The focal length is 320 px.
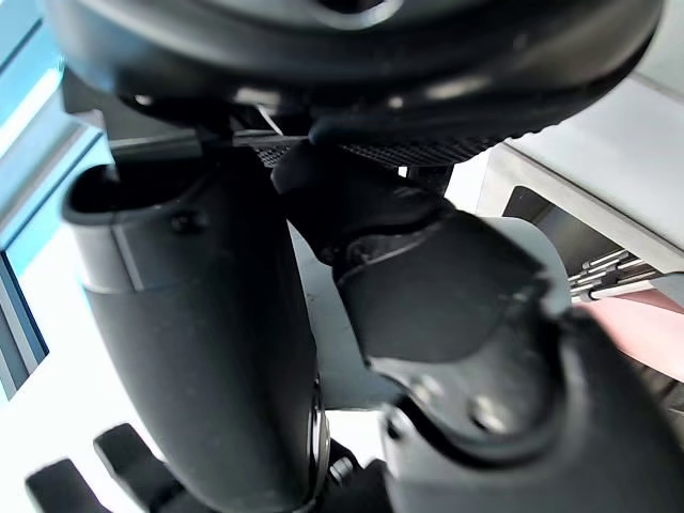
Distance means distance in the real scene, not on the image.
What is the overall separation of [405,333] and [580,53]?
50mm

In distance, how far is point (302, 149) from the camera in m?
0.072

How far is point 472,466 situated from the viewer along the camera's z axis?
0.199ft

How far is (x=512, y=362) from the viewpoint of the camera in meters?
0.061

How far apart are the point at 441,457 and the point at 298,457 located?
0.098 feet

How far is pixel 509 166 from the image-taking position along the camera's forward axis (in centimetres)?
25.0

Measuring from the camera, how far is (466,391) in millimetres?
61

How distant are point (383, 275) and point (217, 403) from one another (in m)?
0.037

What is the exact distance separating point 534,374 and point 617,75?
2.04 inches

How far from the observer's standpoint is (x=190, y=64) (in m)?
0.042

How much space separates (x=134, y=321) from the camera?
0.046 metres

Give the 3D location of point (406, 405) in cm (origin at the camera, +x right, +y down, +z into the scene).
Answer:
(1.1, 2.7, 6.1)

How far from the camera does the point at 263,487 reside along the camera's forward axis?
2.54 inches

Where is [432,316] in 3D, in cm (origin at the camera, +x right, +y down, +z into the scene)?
(1.6, 1.0, 6.0)

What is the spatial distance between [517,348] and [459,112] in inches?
1.71

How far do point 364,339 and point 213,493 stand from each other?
0.137 ft

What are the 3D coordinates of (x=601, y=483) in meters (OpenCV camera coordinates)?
(0.043, 0.038, 0.054)

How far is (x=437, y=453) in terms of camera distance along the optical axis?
2.43 inches
